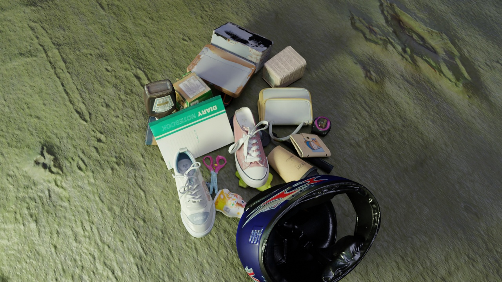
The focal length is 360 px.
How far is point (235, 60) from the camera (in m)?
1.059
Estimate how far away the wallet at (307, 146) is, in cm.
104.9
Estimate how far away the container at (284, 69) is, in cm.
115.4
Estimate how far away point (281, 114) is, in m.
1.054
